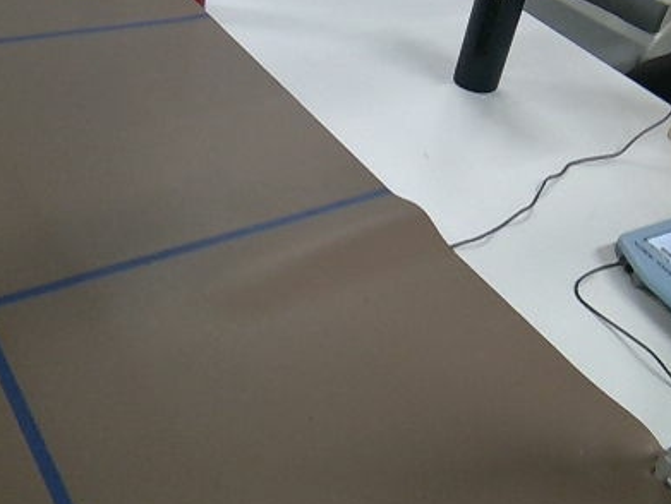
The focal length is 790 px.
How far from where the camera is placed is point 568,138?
1162mm

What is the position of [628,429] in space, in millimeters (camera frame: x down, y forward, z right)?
(138, 607, 227)

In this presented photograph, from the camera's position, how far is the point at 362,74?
1.21 metres

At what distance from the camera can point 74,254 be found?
2.185 feet

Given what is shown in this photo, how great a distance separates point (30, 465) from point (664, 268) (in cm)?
70.6

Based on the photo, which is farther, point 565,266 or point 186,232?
point 565,266

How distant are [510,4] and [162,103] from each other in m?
0.55

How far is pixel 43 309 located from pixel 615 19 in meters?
2.26

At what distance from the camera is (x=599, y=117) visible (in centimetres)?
122.4

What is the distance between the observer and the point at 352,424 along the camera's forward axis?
573 mm

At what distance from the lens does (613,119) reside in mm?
1231

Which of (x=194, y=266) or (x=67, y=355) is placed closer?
(x=67, y=355)

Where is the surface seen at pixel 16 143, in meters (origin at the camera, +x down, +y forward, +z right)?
(-0.104, 0.770, -0.306)

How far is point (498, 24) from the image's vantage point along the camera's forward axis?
3.777ft

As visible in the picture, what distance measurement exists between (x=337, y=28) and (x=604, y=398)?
870 mm

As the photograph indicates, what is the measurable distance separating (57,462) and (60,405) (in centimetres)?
4.7

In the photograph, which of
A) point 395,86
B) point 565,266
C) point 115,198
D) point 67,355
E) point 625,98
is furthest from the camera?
point 625,98

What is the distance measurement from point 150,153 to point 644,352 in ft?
1.81

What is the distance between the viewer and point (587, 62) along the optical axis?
1.37m

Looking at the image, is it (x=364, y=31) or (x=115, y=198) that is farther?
(x=364, y=31)

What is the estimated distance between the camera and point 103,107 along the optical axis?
84.2 centimetres

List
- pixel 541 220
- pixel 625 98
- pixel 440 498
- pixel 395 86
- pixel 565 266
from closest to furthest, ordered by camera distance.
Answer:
pixel 440 498 → pixel 565 266 → pixel 541 220 → pixel 395 86 → pixel 625 98

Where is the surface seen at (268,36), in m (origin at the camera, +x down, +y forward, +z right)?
(-0.336, 1.253, -0.104)
